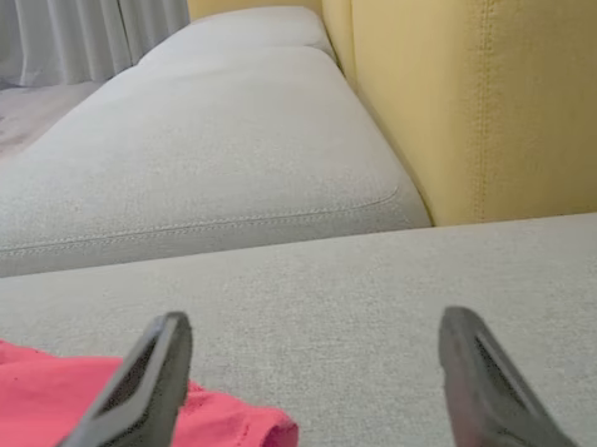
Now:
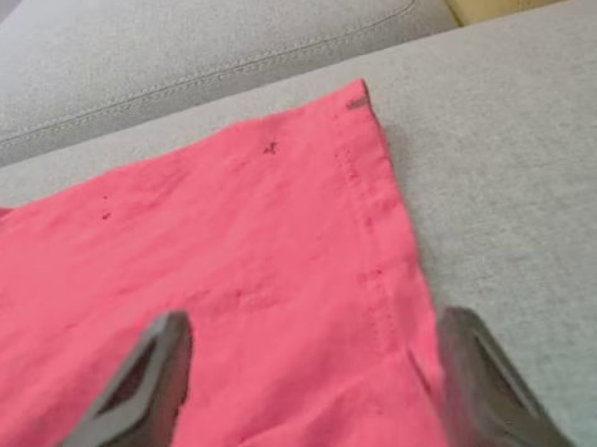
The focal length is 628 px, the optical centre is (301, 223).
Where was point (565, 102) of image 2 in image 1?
[493, 304]
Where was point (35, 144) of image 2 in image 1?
[67, 255]
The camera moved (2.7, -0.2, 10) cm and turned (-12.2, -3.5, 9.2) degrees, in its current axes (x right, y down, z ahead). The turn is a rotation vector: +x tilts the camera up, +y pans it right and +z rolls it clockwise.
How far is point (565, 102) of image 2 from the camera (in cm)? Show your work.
Match in image 1: (493, 304)
Lens distortion: small
Without the rotation = (493, 304) rotated by (12.2, 3.5, -9.2) degrees = (536, 135)
Disparity in y = 135 − 102 = 33 px
Pixels from centre = 135 − 223 = -88 px
Depth = (focal length × move down − pixels from centre × move ahead) ÷ disparity = (628 × (-0.2) − (-88) × 10) ÷ 33 = (-125.6 − (-880)) ÷ 33 = 754.4 ÷ 33 = 22.9 cm
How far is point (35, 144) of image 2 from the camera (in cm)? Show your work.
Match in image 1: (67, 255)
Lens distortion: small
Without the rotation = (67, 255) rotated by (12.2, 3.5, -9.2) degrees = (106, 155)
Disparity in x = 106 − 35 = 71 px
Pixels from centre = 106 − 301 = -195 px
Depth = (focal length × move right − pixels from centre × move ahead) ÷ disparity = (628 × 2.7 − (-195) × 10) ÷ 71 = (1695.6 − (-1950)) ÷ 71 = 3645.6 ÷ 71 = 51.3 cm
